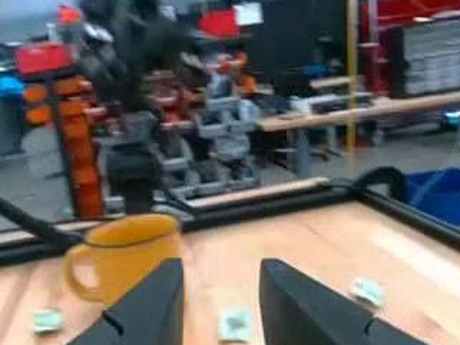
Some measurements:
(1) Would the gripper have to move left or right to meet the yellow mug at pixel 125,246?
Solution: left
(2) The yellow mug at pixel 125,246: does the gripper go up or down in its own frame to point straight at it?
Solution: down
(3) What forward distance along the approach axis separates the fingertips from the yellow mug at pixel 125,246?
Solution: 13.1 inches
